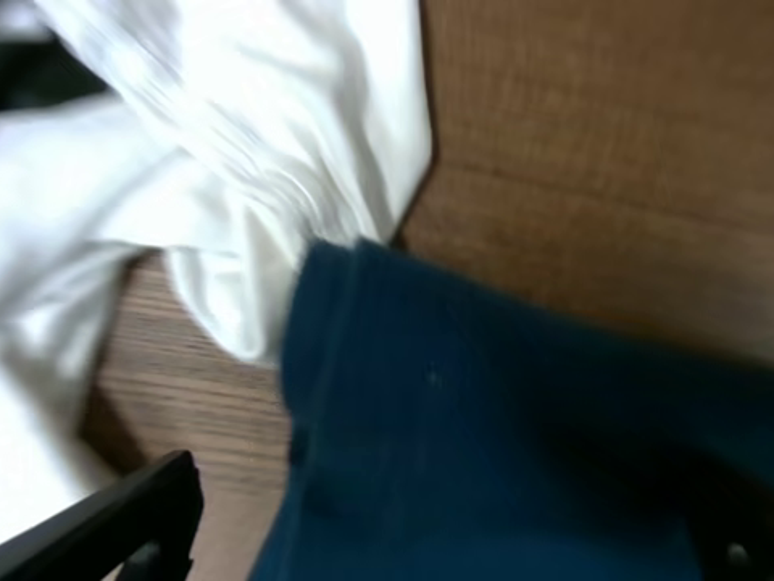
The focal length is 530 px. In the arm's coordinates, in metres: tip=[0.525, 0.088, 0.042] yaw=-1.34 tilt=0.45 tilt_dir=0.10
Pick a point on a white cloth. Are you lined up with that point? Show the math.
White cloth: pixel (250, 154)
Where the gripper would land: (434, 420)
Offset right in the image ≈ -0.046 m
Offset up in the image ≈ 0.066 m
Image right, in the arm's axes = (cos(yaw), sin(yaw)) = (cos(-1.34), sin(-1.34)) = (0.229, -0.973)
Image up, in the arm's axes = (-sin(yaw), cos(yaw)) = (0.973, 0.229)
Move = offset right × image right + offset up × image up = -0.046 × (0.229, -0.973) + 0.066 × (0.973, 0.229) = (0.054, 0.060) m
Target = tip + move = (0.525, 0.088) + (0.054, 0.060) = (0.579, 0.148) m
Length of the move = √(0.054² + 0.060²) = 0.081 m
Lined up (within 0.02 m)? 0.081 ≥ 0.02, so no
